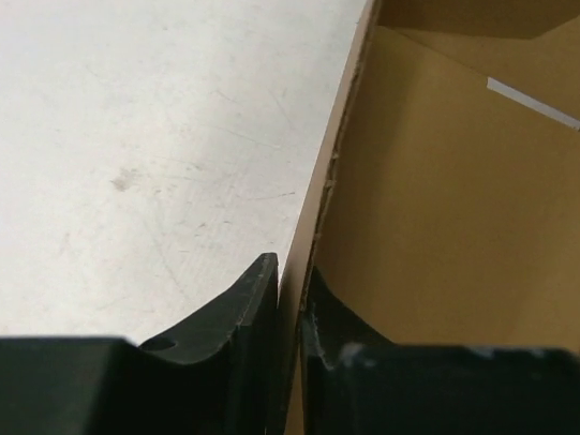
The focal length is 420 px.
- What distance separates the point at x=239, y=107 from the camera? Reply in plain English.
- 27.4 cm.
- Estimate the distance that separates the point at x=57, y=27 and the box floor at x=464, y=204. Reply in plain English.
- The distance is about 30.5 cm.
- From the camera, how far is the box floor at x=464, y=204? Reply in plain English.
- Its depth is about 18.6 cm.
